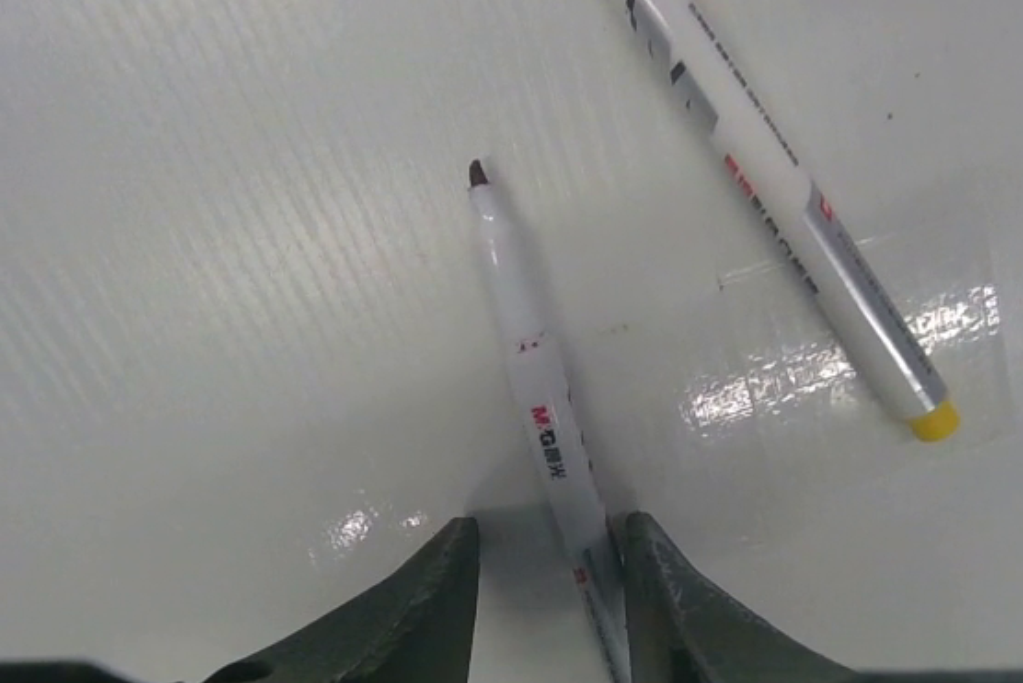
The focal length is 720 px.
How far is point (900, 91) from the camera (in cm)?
12.1
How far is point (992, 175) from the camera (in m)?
0.13
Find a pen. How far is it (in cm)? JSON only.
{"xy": [705, 78], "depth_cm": 11.3}
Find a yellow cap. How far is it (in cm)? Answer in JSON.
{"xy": [939, 424], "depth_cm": 13.5}
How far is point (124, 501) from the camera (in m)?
0.15
